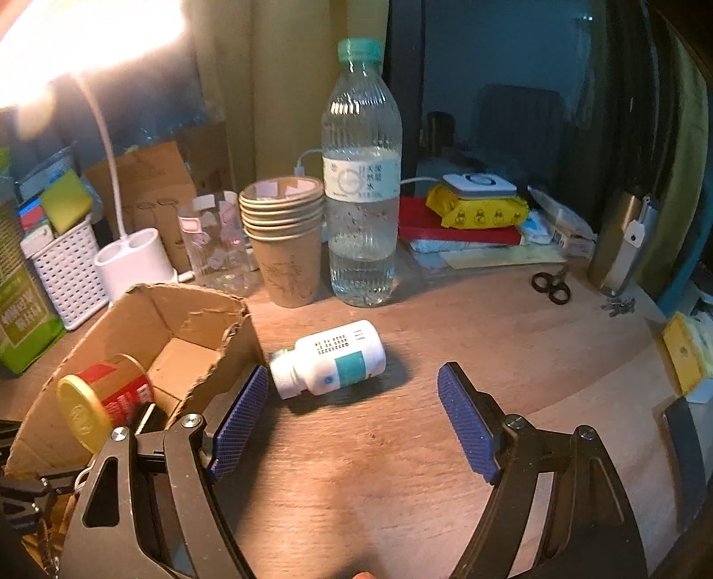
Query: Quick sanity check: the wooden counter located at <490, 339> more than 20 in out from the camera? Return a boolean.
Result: False
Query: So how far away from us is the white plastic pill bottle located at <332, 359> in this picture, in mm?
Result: 172
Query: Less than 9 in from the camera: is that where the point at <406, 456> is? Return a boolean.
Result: True
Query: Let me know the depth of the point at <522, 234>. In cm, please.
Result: 33.9
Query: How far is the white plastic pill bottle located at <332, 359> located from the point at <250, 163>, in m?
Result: 0.324
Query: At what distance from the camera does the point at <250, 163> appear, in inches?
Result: 13.9
